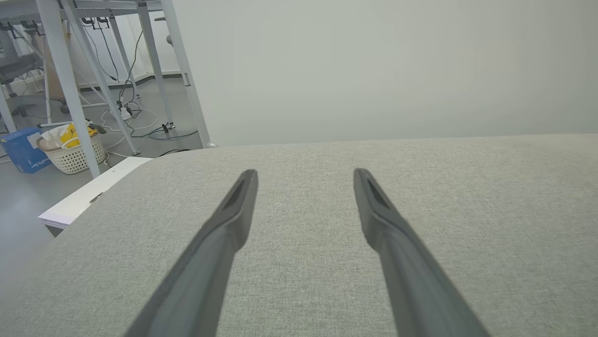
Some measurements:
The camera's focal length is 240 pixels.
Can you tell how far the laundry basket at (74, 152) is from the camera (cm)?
That's 118.9 centimeters.
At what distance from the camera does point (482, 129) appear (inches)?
It's 25.7 inches away.
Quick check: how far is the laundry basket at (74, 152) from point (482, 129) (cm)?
Best guess: 174.8 centimeters.
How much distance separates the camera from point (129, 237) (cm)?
Maybe 28.4 centimeters.
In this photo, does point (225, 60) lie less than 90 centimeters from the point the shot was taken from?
yep
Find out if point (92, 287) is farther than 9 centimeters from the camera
yep
